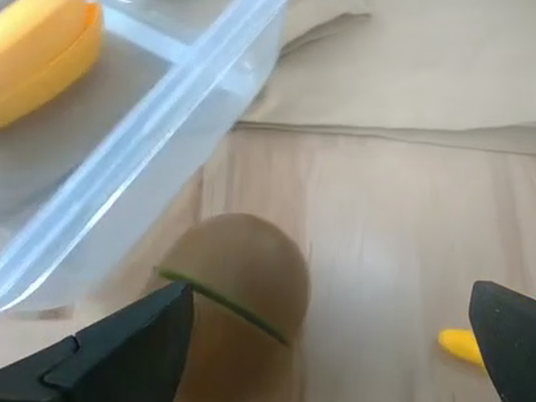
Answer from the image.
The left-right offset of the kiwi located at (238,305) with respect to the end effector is 0.03m left.
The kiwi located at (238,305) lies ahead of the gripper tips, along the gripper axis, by 0.01m.
